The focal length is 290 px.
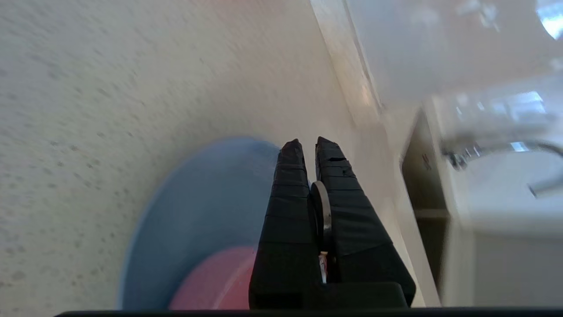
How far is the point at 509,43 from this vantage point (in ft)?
0.955

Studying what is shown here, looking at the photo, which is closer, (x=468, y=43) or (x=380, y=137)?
(x=468, y=43)

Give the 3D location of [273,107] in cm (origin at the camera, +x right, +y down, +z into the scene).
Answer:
(-0.9, -5.5, 28.7)

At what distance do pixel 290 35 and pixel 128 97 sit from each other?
7.65 inches

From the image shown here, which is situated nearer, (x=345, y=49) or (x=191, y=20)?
(x=191, y=20)

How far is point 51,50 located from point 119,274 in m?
0.133

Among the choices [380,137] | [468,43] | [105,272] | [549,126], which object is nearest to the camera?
[105,272]

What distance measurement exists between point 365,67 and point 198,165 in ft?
0.869

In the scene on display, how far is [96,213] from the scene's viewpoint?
16.6cm

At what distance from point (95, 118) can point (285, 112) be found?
176mm

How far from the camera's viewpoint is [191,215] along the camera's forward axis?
212 millimetres

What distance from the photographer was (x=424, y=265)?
2.157ft

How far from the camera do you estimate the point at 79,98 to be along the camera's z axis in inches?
6.43

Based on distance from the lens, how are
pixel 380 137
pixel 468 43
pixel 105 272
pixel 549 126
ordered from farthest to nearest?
pixel 549 126
pixel 380 137
pixel 468 43
pixel 105 272

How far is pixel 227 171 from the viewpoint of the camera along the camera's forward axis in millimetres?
231

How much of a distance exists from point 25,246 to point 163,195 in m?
0.075

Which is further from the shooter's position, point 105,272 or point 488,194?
point 488,194

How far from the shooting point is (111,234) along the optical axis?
6.78 inches

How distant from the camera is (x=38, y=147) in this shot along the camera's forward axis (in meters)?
0.148

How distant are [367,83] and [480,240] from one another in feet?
3.398

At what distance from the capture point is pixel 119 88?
18.0 cm

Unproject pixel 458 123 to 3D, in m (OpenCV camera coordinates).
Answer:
(0.583, -0.133, 0.942)

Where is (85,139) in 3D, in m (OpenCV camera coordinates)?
(-0.113, -0.014, 0.165)
